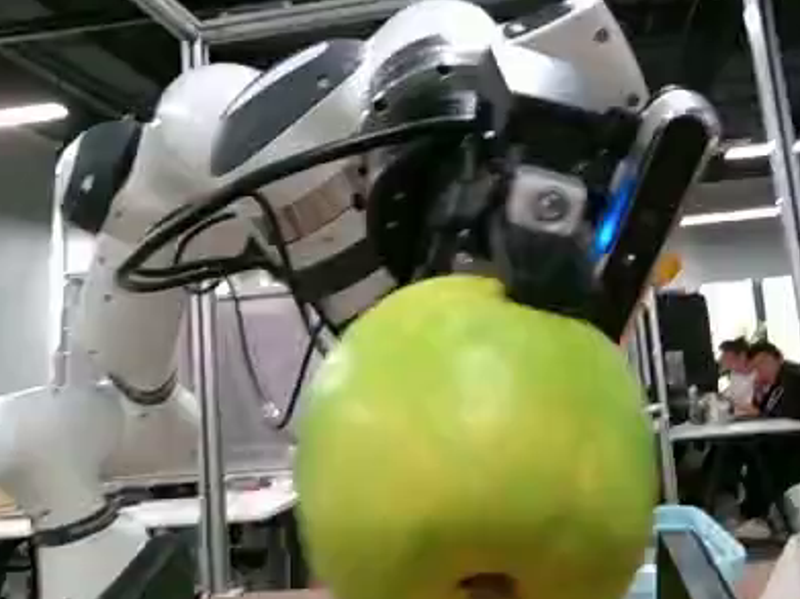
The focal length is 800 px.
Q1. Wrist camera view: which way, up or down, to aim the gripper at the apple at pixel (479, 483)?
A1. up

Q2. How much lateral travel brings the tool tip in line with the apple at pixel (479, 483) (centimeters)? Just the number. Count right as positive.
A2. 0.9

